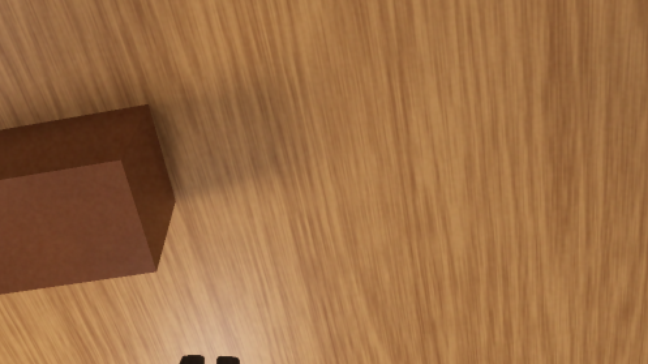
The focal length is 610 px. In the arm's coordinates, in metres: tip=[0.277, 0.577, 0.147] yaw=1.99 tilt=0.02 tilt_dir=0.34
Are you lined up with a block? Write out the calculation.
Block: at (4, 212)
Going straight down, the gripper lands at: (231, 174)
Offset right in the picture ≈ -0.076 m
Offset up in the picture ≈ 0.009 m, after correcting for the viewing angle (in raw pixels, the point is below the landing spot)
Picture right, in the arm's axes = (cos(yaw), sin(yaw)) = (cos(1.99), sin(1.99)) = (-0.407, 0.913)
Picture up, in the arm's axes = (-sin(yaw), cos(yaw)) = (-0.913, -0.407)
Move = offset right × picture right + offset up × picture up = -0.076 × (-0.407, 0.913) + 0.009 × (-0.913, -0.407) = (0.023, -0.073) m
New position = tip + move = (0.277, 0.577) + (0.023, -0.073) = (0.300, 0.504) m
Distance to move = √(0.023² + (-0.073)²) = 0.077 m
Lined up (within 0.02 m)? 0.077 ≥ 0.02, so no
